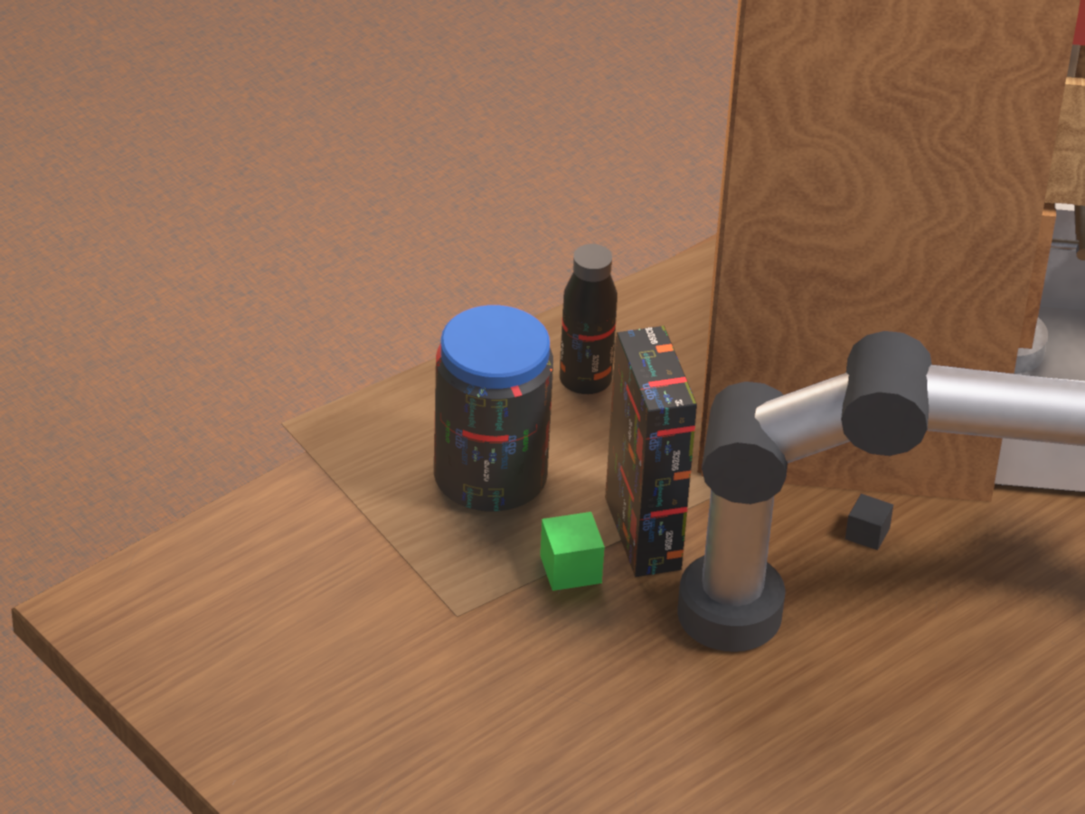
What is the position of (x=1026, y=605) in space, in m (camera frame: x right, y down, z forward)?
(0.362, 0.148, 2.490)

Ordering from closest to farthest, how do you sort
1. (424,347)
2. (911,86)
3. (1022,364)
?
(911,86), (1022,364), (424,347)

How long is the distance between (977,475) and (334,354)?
1487mm

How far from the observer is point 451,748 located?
2364mm

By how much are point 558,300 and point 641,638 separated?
158.3cm

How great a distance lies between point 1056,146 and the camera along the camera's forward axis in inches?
92.60

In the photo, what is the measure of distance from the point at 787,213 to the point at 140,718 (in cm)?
58.7

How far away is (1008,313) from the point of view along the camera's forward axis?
2.442 meters

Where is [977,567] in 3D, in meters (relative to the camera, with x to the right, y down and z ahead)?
(0.329, 0.121, 2.518)

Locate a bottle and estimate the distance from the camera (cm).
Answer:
(589, 322), 259.3 cm

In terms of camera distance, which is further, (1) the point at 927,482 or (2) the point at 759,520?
(1) the point at 927,482

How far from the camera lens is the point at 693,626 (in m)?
2.438

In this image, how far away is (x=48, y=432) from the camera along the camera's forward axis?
3801 millimetres

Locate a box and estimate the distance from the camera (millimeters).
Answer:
(650, 450), 2408 millimeters

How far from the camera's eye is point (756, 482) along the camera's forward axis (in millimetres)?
2331

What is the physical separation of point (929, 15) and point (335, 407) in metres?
0.613

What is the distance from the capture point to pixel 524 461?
250.9cm

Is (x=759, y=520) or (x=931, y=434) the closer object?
(x=759, y=520)

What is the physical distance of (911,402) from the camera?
2.262 meters
